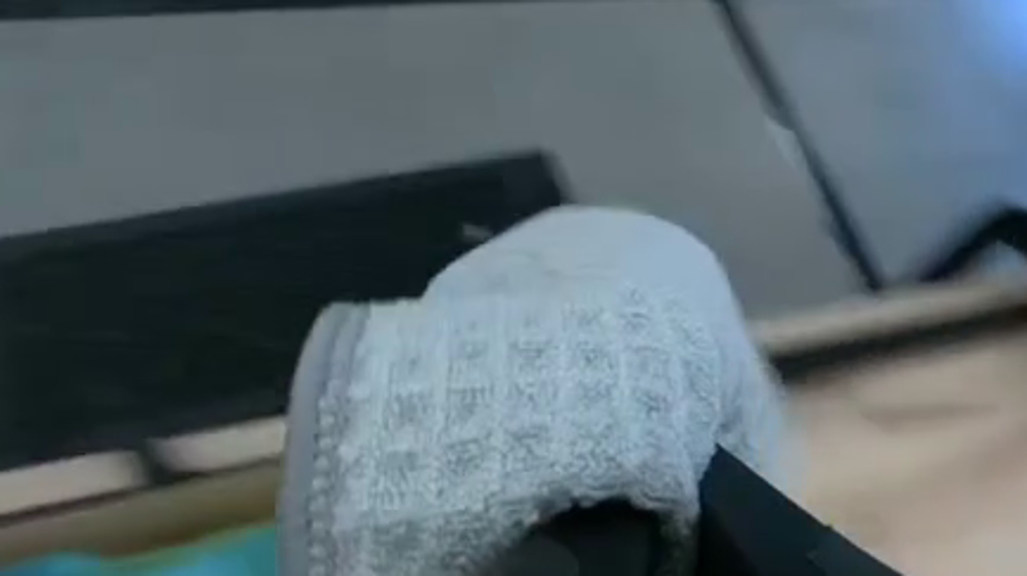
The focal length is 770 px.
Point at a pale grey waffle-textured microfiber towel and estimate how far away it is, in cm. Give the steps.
Pixel: (511, 411)
Opposite edges: (293, 393), (697, 497)
Span in pixels = sqrt((697 - 293)^2 + (497 - 393)^2) = 417 px
Physical span ≈ 4.7 cm
Distance = focal length * physical span / span in pixels = 770 * 4.7 / 417 = 8.7 cm
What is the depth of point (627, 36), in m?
1.895
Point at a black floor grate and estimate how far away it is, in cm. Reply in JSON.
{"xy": [179, 295], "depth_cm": 70.6}
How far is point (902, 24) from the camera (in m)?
2.205
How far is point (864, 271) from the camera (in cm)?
171.3
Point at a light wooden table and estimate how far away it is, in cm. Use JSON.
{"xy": [959, 437], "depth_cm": 50.3}
